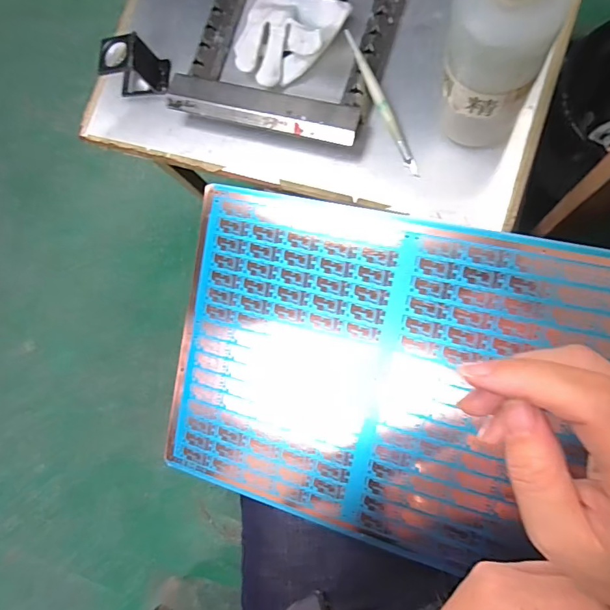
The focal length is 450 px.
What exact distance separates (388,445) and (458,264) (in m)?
0.14

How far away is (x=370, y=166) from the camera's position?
1.424 feet

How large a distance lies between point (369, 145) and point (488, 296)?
209mm

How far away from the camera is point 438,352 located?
319mm

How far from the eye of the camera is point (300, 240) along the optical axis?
0.34m

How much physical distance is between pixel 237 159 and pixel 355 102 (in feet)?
0.43

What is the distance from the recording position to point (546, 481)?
6.58 inches

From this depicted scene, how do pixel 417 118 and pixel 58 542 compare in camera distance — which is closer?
pixel 417 118

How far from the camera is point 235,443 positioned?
376mm

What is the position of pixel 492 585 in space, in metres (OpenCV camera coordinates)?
(0.095, 0.142, 0.227)

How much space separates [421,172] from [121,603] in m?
1.05

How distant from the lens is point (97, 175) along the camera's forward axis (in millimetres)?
1147

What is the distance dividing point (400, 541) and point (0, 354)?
107.9 centimetres

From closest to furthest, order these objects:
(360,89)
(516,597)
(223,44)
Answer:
(516,597) → (360,89) → (223,44)

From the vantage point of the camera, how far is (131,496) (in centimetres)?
97.9

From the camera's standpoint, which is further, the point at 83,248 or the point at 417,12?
the point at 83,248

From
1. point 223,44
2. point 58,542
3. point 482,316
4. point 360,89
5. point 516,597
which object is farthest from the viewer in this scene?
point 58,542

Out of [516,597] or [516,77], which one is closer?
[516,597]

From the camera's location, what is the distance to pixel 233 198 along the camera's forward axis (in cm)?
35.4

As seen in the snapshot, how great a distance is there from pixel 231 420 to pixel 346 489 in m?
0.11

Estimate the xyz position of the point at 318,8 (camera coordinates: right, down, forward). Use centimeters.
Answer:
(1.4, -28.8, 43.6)

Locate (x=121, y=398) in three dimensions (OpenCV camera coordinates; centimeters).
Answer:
(-41.3, 21.1, 101.1)

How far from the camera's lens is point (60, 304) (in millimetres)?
1047
